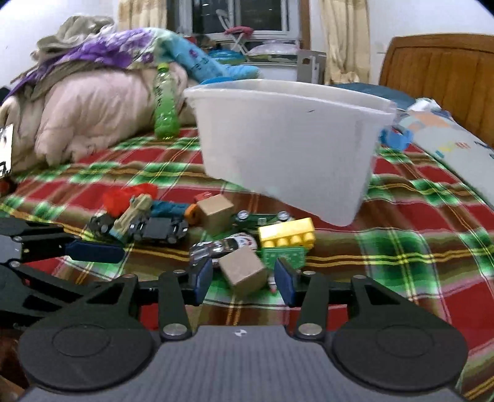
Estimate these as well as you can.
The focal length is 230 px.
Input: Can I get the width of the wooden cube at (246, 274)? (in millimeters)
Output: 30 millimeters
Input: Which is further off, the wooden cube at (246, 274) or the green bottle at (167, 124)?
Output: The green bottle
